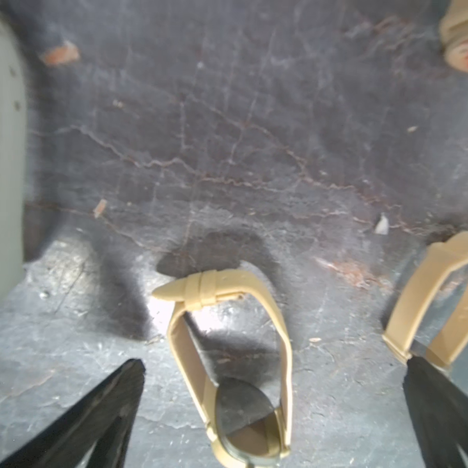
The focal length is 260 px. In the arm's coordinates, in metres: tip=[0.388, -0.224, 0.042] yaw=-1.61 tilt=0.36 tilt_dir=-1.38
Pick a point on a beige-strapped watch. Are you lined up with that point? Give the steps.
Beige-strapped watch: at (187, 348)
Spot straight below the gripper: (252, 321)
Error right in the picture ≈ -0.028 m
Error up in the picture ≈ 0.003 m
Picture right, in the arm's axes = (cos(yaw), sin(yaw)) = (cos(-1.61), sin(-1.61)) = (-0.039, -0.999)
Picture up, in the arm's axes = (-sin(yaw), cos(yaw)) = (0.999, -0.039)
Move = error right × picture right + error up × picture up = -0.028 × (-0.039, -0.999) + 0.003 × (0.999, -0.039) = (0.004, 0.028) m
Goal = tip + move = (0.388, -0.224) + (0.004, 0.028) = (0.392, -0.196) m
Length of the move = √(0.004² + 0.028²) = 0.028 m
Lined up (within 0.02 m)? 0.028 ≥ 0.02, so no
